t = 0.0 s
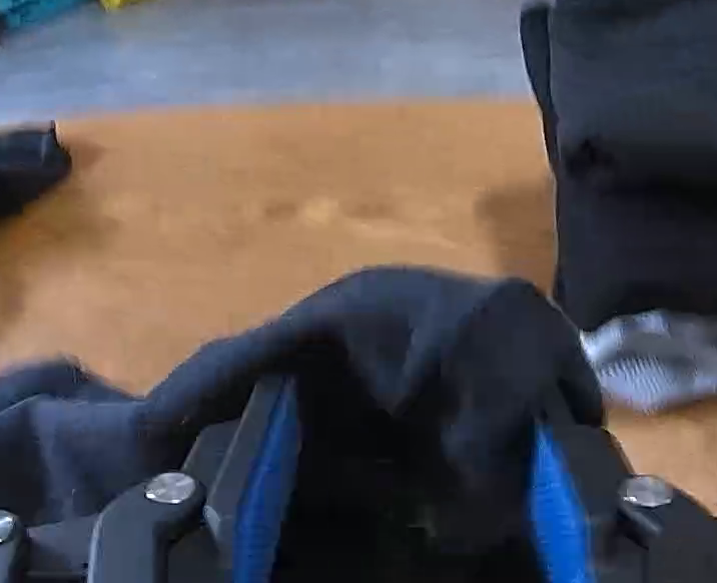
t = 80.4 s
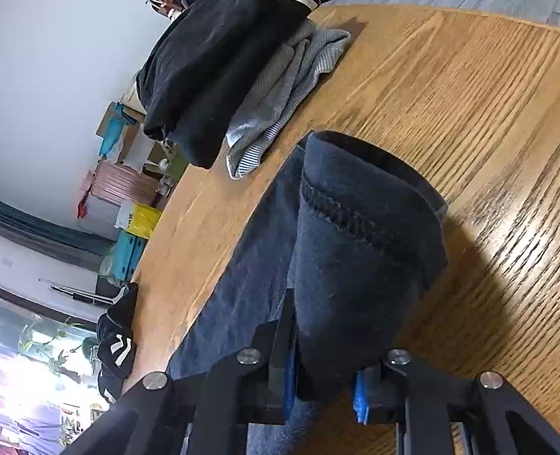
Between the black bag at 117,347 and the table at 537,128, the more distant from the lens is the black bag.
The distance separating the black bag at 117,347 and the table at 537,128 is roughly 0.800 m.
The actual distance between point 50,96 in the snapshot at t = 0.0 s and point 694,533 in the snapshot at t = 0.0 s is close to 1.918 m.
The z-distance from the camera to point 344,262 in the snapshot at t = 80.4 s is 0.084 m.
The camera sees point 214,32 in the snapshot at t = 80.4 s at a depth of 0.308 m.
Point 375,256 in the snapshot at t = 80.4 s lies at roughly 0.083 m from the camera.
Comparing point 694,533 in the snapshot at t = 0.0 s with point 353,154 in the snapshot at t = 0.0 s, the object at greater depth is point 353,154 in the snapshot at t = 0.0 s.
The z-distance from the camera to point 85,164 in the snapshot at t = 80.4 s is 2.472 m.
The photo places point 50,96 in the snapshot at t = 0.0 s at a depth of 1.611 m.
